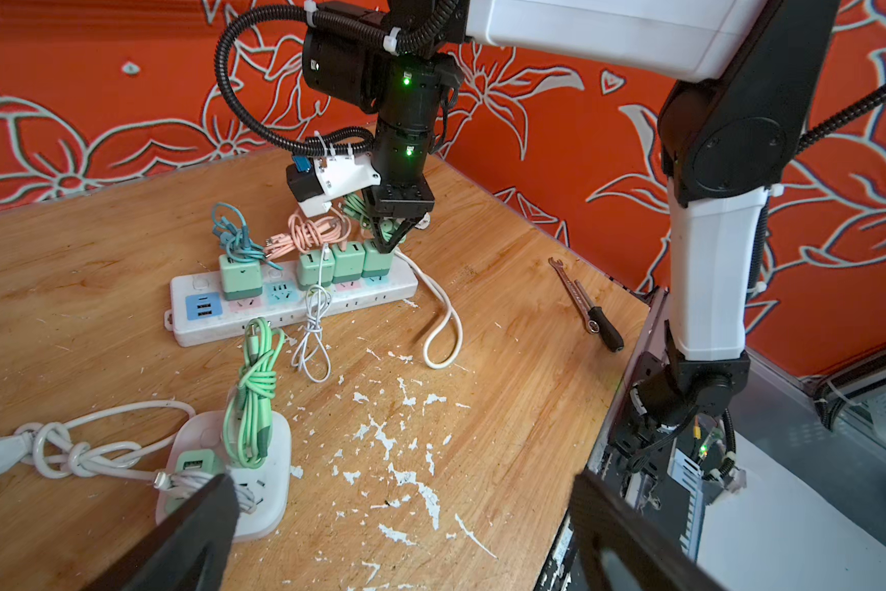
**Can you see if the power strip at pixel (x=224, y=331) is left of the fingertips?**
yes

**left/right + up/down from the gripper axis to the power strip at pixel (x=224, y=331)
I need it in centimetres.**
You'd move 20.1 cm left and 12.4 cm down.

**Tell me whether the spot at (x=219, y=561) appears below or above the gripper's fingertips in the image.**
The spot at (x=219, y=561) appears below the gripper's fingertips in the image.

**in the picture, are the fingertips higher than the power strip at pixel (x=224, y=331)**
No.

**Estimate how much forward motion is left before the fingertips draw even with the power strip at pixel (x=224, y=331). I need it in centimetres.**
That'd be 27.4 cm.

